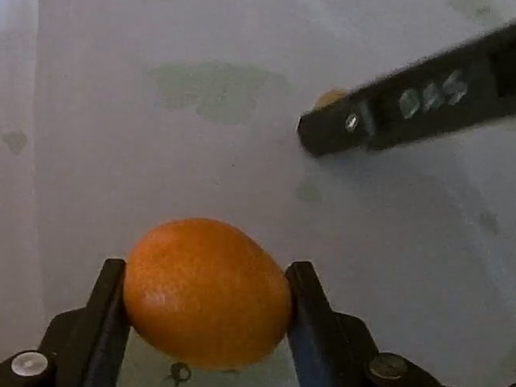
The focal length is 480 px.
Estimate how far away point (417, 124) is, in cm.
10.5
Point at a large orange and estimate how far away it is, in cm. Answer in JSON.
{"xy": [207, 298], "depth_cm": 9.4}
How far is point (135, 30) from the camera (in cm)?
24.3
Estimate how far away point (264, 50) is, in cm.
24.3
